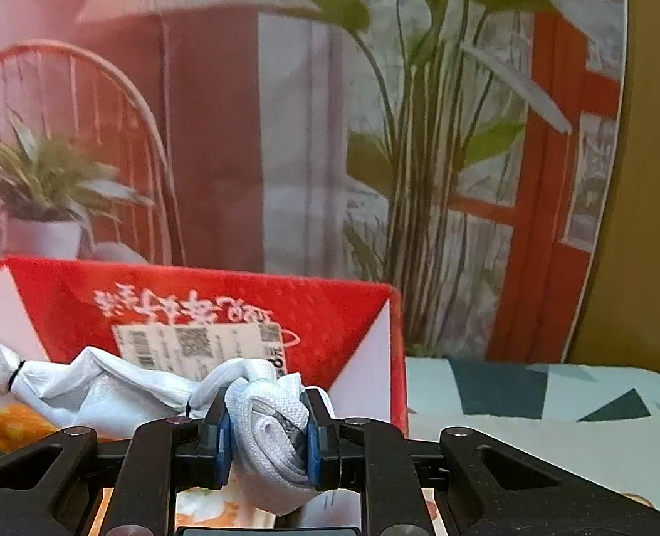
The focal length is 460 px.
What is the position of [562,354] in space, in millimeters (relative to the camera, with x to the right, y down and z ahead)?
(305, 107, 548)

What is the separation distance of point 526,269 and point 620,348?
0.170 meters

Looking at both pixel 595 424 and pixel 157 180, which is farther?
pixel 157 180

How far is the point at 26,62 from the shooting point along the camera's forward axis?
0.480m

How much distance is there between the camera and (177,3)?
1.444ft

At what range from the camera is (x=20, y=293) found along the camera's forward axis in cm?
32.9

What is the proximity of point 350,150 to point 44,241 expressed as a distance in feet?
1.515

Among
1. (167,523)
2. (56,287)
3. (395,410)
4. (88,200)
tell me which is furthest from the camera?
(88,200)

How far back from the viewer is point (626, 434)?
1.124 ft

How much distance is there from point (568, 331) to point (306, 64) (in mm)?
443

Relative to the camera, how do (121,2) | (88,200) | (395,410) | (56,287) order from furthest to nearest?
(88,200)
(121,2)
(56,287)
(395,410)

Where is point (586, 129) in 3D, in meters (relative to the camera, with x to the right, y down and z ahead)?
(0.284, -0.150, 0.439)

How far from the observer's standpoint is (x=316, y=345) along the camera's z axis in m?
0.316

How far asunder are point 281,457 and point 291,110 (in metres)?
0.435

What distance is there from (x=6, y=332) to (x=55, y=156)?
0.325 meters

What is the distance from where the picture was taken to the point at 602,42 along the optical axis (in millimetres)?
394

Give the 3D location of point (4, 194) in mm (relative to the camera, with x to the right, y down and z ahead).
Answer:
(-482, -118, 574)

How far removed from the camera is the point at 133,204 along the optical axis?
55.7 cm

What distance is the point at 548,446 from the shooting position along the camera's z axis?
339mm

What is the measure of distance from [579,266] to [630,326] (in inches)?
4.10

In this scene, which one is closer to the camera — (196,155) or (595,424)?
(595,424)

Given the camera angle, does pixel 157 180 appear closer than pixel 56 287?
No

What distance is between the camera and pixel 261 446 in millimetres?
109
